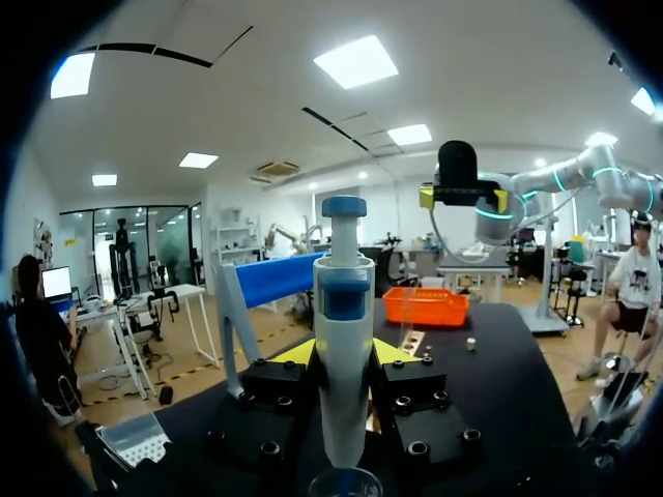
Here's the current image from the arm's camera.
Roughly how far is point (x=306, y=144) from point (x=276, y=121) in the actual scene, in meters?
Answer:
About 0.882 m
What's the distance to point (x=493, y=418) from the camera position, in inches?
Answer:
About 8.9 in
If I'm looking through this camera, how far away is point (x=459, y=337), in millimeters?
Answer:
About 548 mm
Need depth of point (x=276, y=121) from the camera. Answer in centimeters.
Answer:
About 234.5 cm
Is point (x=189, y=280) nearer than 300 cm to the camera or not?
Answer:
No
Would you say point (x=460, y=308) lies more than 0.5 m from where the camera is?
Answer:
Yes
